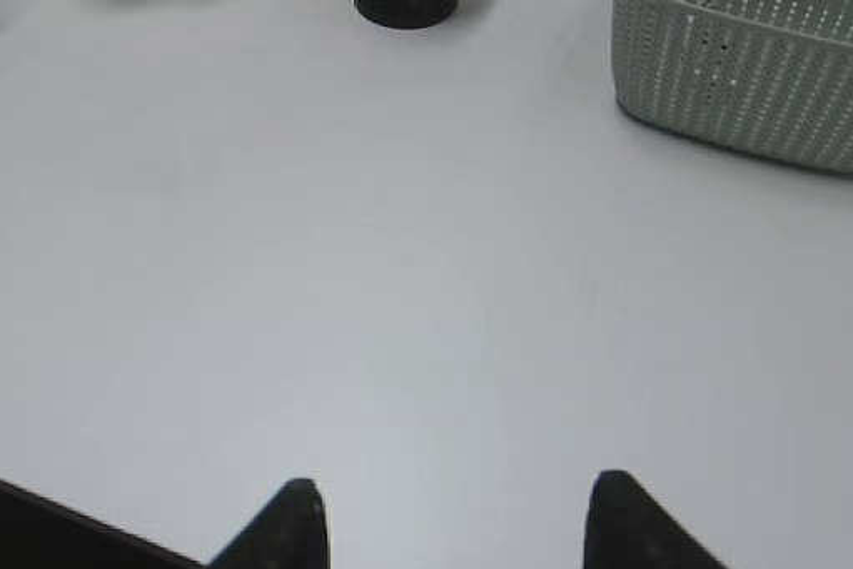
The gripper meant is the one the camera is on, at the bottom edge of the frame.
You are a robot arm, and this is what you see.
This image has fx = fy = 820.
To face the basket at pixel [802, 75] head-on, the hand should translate 18.5 centimeters right and 3.4 centimeters up.
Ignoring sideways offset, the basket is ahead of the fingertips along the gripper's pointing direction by 35.4 centimeters.
